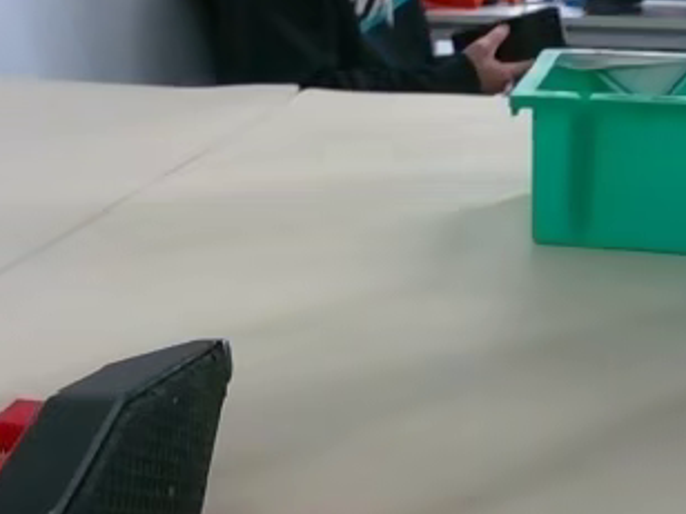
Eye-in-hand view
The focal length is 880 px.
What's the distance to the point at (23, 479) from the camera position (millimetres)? 68 mm.
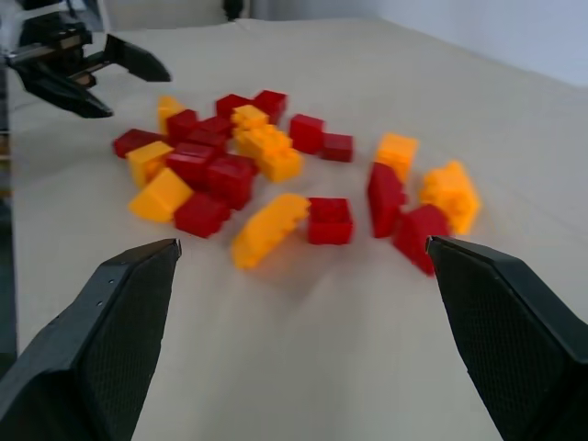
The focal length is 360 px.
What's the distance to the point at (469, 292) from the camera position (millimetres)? 79 mm.
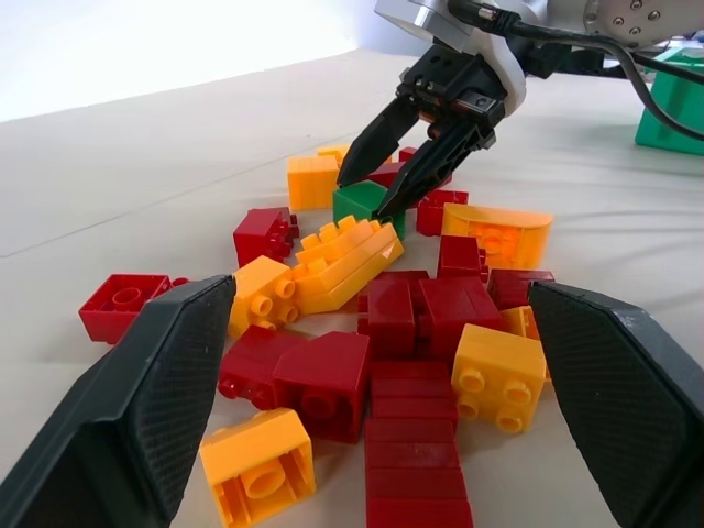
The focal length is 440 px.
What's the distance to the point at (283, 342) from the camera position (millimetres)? 181 mm.
